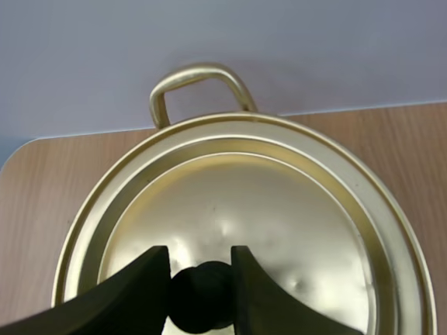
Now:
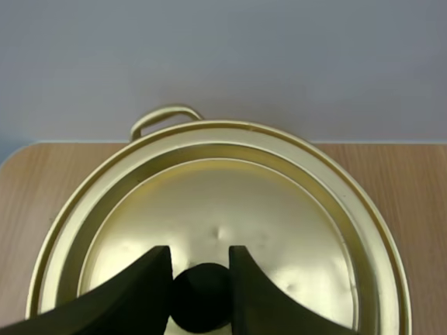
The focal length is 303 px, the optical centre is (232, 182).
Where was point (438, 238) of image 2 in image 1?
out of view
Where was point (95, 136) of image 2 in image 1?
[93, 125]
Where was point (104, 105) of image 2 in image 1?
[90, 90]
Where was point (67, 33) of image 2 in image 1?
out of view
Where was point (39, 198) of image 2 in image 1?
[43, 200]
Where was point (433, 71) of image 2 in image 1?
out of view
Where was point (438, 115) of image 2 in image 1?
out of view
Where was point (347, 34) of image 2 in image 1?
out of view
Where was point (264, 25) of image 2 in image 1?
out of view
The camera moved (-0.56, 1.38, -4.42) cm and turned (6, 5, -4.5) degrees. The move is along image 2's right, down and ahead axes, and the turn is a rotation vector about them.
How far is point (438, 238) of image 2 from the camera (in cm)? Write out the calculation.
In image 1: out of view, so can't triangulate
Estimated depth ≈ 22.8 cm
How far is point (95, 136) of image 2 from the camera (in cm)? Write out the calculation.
In image 1: (93, 125)
Lens distortion: small
With the camera's turn undone = (93, 125) rotated by (-6, -5, 4.5) degrees = (66, 144)
Shift in x = 66 - 95 = -29 px
Pixels from centre = 66 - 232 = -166 px
Depth = (focal length × move right - pixels from centre × move ahead) / shift = (303 × (-0.56) - (-166) × (-4.42)) / (-29) = (-169.68 - 733.72) / (-29) = -903.4 / (-29) = 31.2 cm
